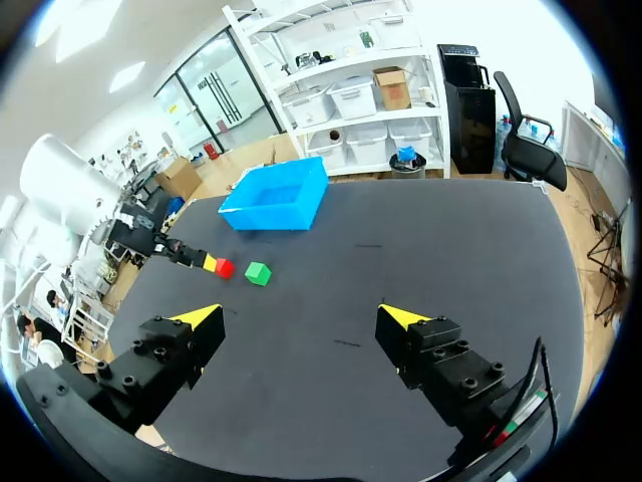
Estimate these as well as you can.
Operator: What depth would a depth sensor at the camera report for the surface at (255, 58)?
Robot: I'd estimate 117.3 cm.
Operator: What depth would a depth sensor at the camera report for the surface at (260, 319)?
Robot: I'd estimate 32.1 cm.
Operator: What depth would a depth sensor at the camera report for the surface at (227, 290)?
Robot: I'd estimate 39.2 cm.
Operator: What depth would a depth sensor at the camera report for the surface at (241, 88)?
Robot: I'd estimate 296.8 cm.
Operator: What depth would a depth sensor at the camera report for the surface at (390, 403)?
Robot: I'd estimate 17.3 cm.
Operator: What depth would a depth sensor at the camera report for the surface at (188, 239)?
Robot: I'd estimate 60.3 cm.
